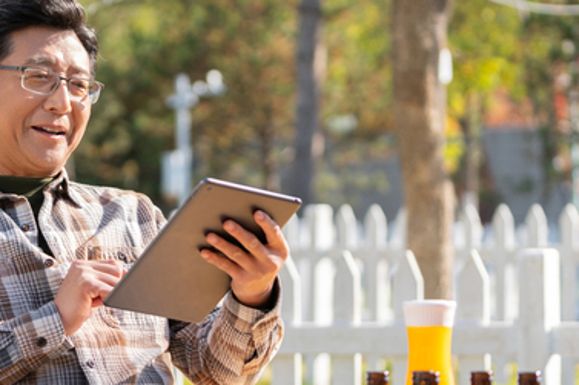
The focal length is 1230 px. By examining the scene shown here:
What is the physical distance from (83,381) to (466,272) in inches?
92.8

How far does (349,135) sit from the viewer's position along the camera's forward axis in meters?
33.5

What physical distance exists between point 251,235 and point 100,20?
80.7 feet

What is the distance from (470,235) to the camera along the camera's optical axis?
10.8 m

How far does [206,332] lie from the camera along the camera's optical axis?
292 cm

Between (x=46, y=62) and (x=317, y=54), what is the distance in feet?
41.0

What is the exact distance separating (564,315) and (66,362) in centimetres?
728

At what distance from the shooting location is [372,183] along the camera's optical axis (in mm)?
36218

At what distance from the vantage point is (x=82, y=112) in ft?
9.75

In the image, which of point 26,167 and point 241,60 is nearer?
point 26,167

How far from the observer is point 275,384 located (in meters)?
4.87

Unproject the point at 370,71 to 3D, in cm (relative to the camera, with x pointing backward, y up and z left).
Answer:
(-3170, 307, -206)

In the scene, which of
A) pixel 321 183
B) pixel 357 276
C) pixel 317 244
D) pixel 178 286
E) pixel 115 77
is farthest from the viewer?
pixel 321 183

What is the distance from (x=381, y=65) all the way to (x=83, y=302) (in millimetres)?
25210

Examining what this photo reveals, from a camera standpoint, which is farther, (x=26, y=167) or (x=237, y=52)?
(x=237, y=52)

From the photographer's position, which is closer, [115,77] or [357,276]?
[357,276]

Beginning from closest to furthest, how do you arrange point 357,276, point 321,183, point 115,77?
point 357,276 → point 115,77 → point 321,183

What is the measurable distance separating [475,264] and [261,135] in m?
27.1

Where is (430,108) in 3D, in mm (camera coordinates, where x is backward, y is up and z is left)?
(-6126, 412, -690)

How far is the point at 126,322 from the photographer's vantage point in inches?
112

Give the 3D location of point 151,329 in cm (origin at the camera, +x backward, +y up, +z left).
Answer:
(-288, -32, 32)

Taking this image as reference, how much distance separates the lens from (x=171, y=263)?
2.33 meters

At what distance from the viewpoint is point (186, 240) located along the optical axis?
7.46 feet
